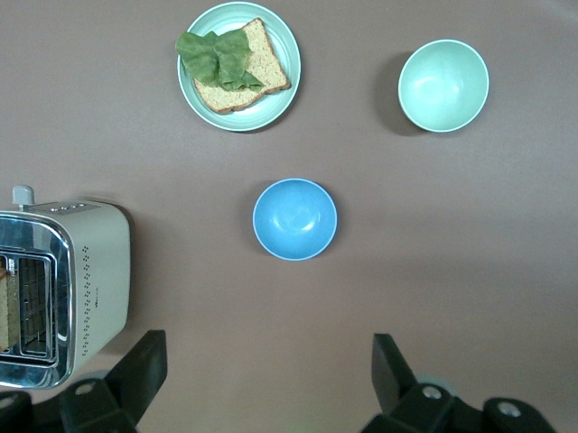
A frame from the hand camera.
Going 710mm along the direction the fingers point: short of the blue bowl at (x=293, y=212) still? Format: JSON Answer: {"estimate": false}
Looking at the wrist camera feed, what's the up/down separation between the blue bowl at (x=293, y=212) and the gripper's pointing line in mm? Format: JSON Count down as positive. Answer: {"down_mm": -37}
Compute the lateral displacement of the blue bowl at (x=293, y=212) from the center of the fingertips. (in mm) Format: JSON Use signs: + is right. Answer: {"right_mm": 13}
